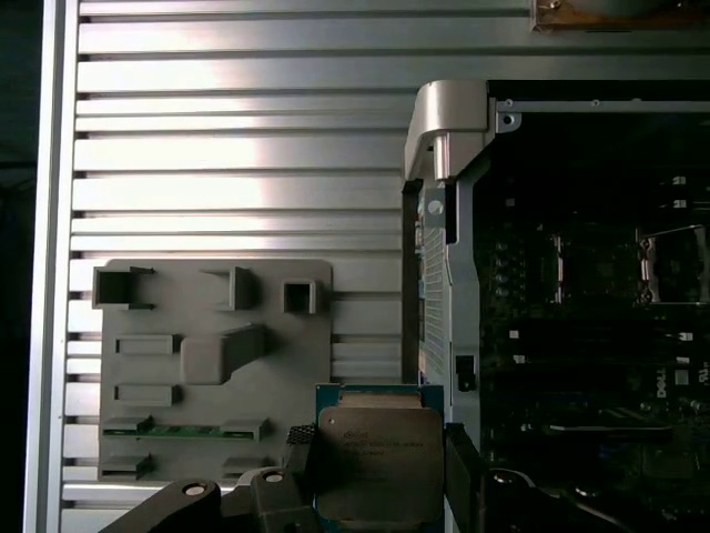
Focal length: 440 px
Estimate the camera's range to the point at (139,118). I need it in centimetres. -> 43.7
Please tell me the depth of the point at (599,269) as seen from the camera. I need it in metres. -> 0.390
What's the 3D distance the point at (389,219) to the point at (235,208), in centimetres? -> 15.0
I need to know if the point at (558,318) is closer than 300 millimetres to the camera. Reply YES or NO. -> NO
